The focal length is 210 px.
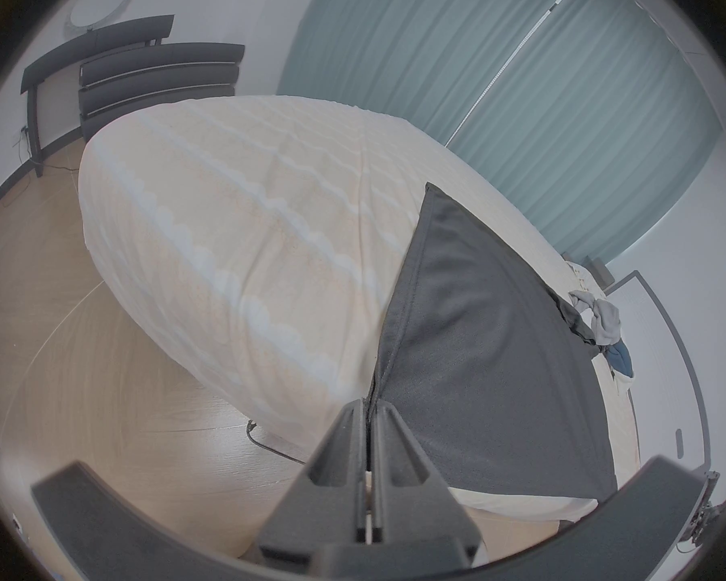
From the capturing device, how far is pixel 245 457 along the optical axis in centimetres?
32.9

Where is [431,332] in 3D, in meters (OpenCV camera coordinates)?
(0.053, 0.033, 0.157)

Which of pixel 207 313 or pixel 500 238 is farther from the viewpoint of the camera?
pixel 500 238

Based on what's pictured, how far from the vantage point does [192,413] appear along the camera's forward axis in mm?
330

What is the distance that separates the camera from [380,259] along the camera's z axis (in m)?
0.186

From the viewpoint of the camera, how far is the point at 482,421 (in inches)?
5.14

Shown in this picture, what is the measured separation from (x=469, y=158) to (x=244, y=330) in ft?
5.741

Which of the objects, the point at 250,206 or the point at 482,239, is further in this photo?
the point at 482,239

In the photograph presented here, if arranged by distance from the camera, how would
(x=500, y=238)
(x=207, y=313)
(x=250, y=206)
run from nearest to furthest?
(x=207, y=313)
(x=250, y=206)
(x=500, y=238)

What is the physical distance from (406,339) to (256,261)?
4.56 inches

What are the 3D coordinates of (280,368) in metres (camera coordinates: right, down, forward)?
(-0.049, 0.046, 0.114)

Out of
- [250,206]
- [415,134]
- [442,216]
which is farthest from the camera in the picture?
[415,134]

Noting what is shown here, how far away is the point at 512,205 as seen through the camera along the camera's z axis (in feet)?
3.339

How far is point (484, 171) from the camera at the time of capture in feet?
4.217

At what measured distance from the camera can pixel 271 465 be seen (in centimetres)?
34.1

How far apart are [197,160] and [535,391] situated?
1.425 feet

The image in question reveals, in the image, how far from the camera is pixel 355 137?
372 millimetres

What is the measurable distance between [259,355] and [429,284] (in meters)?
0.149

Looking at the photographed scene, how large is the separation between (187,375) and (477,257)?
616 millimetres

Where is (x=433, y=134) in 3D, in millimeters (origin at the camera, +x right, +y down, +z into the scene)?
(512, -1148, 1274)

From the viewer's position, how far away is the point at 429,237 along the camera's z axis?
0.238 m

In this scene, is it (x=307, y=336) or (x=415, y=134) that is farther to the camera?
(x=415, y=134)

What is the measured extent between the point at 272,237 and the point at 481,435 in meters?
0.217
